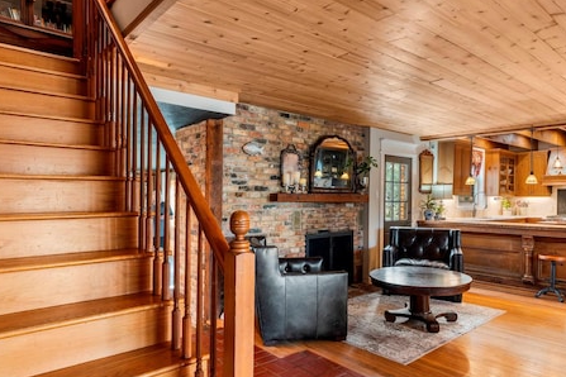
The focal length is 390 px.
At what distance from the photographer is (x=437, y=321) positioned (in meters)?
4.12

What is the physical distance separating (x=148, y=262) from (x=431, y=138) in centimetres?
629

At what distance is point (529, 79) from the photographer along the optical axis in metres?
3.70

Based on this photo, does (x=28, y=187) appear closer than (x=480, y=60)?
Yes

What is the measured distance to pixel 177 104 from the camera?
4089 mm

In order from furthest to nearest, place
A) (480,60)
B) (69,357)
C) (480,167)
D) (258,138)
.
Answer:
(480,167), (258,138), (480,60), (69,357)

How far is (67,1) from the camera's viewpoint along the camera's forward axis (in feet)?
15.2

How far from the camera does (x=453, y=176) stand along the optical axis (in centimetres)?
795

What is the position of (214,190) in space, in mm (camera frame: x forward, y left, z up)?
(4606, 806, -26)

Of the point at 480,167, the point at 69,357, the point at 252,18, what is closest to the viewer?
the point at 69,357

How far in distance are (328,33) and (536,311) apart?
4.27 meters

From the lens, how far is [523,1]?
7.46 ft

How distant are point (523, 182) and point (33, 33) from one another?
32.9 feet

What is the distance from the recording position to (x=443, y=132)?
6716 mm

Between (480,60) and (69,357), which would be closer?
(69,357)

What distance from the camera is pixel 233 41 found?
2939 millimetres

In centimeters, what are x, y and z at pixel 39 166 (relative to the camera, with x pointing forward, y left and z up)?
(237, 146, 13)

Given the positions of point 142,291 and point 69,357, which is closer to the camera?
point 69,357

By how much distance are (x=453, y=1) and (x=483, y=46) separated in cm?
81

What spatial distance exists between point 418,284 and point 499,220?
4886 mm

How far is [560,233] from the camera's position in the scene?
5542mm

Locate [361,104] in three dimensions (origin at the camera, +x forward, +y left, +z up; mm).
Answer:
(4836, -975, 1039)

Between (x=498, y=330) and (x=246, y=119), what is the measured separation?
367 cm
